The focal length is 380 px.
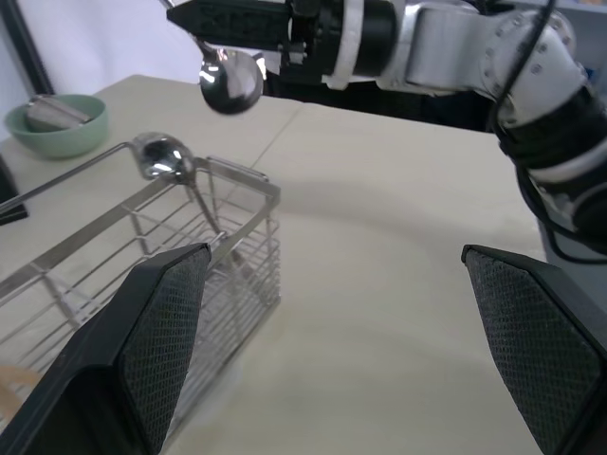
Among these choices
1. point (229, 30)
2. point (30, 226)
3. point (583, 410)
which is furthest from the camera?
point (30, 226)

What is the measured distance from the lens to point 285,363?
310mm

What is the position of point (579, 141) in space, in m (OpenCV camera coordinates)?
(0.175, -0.055, 0.236)

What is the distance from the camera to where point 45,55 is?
2.643 ft

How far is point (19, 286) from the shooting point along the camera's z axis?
0.678 ft

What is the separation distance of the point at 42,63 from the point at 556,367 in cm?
101.7

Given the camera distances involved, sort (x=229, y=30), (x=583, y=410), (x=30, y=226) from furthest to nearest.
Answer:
(x=30, y=226), (x=229, y=30), (x=583, y=410)

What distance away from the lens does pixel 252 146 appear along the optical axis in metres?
0.573

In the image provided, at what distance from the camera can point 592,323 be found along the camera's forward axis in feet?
0.202

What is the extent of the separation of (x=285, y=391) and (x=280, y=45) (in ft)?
0.811

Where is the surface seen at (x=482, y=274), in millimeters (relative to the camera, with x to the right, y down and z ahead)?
(44, 11, 92)

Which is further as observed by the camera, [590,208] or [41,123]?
[41,123]

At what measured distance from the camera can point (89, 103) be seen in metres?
0.577

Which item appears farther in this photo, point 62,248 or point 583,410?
point 62,248

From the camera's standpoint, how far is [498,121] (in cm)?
25.6

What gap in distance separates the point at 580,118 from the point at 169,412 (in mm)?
274

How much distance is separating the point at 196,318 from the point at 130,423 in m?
0.032

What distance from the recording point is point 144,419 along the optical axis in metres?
0.063

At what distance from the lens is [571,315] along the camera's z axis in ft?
0.206

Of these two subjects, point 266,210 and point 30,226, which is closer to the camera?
point 266,210

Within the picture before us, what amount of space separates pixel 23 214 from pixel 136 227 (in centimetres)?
26.1

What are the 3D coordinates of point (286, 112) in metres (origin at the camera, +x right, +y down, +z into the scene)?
(-0.030, -0.206, 0.665)
